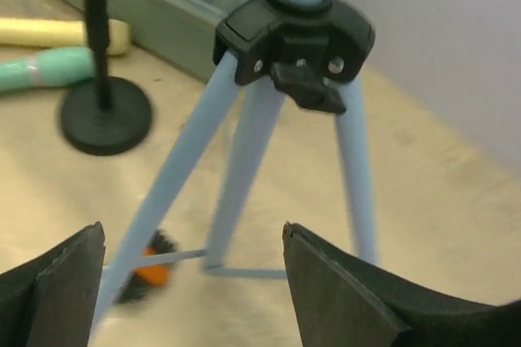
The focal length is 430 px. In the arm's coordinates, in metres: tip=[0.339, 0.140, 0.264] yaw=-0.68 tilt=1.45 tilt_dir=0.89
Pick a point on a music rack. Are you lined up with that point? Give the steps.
Music rack: pixel (294, 37)
Spot straight below the gripper: below the picture
Offset right in the picture ≈ 0.033 m
Offset up in the picture ≈ 0.059 m
Picture right, in the arm's axes = (cos(yaw), sin(yaw)) = (cos(-0.68), sin(-0.68)) = (0.778, -0.629)
Picture up, in the arm's axes = (-sin(yaw), cos(yaw)) = (0.629, 0.778)
Move = offset right * picture right + offset up * picture up = 0.033 * (0.778, -0.629) + 0.059 * (0.629, 0.778) = (0.063, 0.025) m
Goal = tip + move = (0.339, 0.140) + (0.063, 0.025) = (0.402, 0.165) m
Distance to move = sqrt(0.063^2 + 0.025^2) = 0.068 m
Lined up (within 0.02 m)? 0.068 >= 0.02, so no
